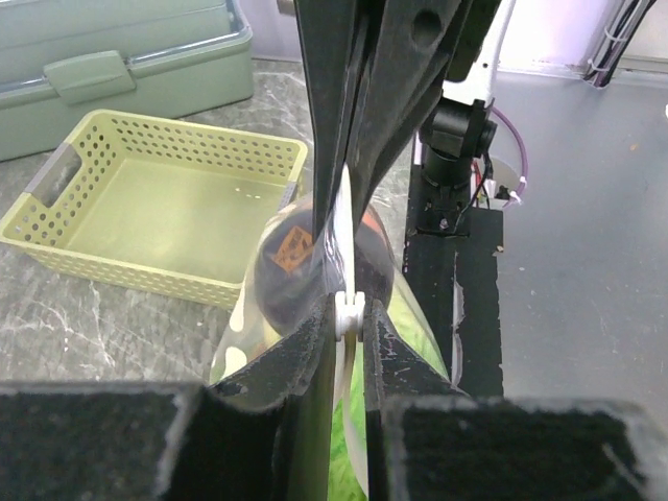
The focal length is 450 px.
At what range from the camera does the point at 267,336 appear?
0.18 metres

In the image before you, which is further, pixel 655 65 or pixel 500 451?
pixel 655 65

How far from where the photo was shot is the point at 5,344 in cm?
52.6

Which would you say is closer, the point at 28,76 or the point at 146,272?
the point at 146,272

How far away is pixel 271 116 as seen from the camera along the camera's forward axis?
707 millimetres

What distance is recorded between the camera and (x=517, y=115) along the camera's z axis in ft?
2.26

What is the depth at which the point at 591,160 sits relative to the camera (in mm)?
633

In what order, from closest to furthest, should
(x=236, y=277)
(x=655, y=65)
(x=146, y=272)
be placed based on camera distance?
(x=146, y=272), (x=236, y=277), (x=655, y=65)

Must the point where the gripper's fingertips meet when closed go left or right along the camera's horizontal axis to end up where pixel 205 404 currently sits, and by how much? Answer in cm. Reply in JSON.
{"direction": "left", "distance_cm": 1.6}

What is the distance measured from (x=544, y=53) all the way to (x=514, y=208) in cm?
34.4

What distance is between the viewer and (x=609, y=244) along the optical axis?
1.820 feet

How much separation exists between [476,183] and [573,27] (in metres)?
0.34

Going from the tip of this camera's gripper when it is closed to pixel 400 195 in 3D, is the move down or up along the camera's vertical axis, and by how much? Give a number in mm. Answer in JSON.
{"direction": "up", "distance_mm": 93}

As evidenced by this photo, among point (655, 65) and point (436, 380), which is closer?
point (436, 380)

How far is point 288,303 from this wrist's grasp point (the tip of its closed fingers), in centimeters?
3.4

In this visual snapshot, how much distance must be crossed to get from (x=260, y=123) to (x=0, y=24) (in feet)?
1.04

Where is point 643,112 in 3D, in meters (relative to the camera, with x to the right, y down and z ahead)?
(0.501, -0.224, 0.686)

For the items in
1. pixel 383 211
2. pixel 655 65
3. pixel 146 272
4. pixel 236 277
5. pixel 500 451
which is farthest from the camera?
pixel 655 65

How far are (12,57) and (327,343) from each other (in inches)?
25.72

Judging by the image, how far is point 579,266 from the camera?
1.768 ft

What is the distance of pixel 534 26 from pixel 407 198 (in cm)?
39.3

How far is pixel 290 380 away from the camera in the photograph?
83 millimetres

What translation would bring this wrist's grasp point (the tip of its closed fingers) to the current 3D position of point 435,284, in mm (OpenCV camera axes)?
(117, 22, 386)

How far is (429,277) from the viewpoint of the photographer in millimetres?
542

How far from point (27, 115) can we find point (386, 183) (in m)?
0.48

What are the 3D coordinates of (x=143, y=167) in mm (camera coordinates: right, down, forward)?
(-267, -117, 659)

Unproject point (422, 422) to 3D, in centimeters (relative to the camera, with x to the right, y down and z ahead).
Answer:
(0.6, 1.3, 3.2)
